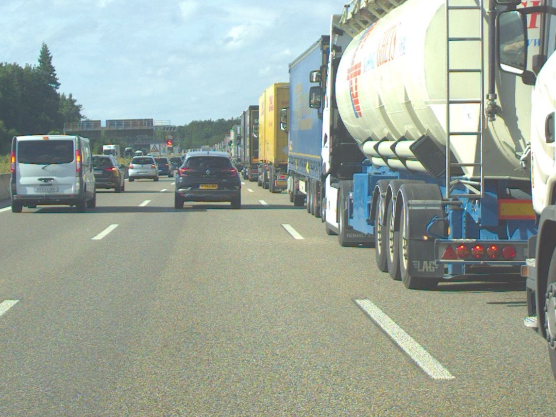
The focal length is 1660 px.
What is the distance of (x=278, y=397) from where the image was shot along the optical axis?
10.4 meters

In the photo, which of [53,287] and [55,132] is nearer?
[53,287]

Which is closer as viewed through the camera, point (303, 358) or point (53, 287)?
point (303, 358)

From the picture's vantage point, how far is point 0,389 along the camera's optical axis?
10.7 m

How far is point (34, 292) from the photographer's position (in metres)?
17.9

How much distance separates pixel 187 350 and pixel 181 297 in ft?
15.6

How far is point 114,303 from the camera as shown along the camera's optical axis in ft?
55.4

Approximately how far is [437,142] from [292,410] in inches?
327

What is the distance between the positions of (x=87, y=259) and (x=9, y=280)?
3901mm

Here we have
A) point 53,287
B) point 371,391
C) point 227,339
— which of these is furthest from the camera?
point 53,287

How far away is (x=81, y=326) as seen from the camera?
1456 centimetres

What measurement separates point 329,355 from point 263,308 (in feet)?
12.4

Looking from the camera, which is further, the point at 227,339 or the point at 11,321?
the point at 11,321

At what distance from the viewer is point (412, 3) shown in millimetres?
21836

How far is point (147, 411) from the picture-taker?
981 centimetres

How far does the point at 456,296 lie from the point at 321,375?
20.1 ft

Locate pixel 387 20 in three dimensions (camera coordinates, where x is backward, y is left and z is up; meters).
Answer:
(-24.41, -1.61, 2.74)

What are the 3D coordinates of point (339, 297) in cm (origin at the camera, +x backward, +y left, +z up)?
(-1755, -65, -93)

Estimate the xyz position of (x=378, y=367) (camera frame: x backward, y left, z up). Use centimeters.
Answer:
(-1186, -71, -112)

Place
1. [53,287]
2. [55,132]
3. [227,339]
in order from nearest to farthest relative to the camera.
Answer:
1. [227,339]
2. [53,287]
3. [55,132]

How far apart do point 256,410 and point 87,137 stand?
31.7 m

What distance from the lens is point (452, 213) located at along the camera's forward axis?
1794cm

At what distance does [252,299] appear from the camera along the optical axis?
681 inches
